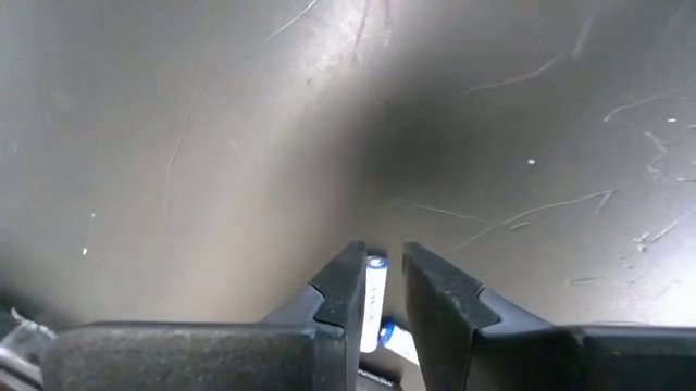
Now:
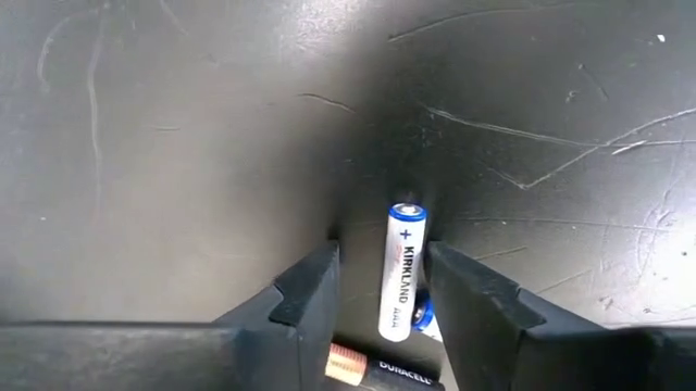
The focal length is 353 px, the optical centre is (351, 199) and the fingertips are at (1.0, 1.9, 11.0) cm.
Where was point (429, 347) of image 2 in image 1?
[390, 357]
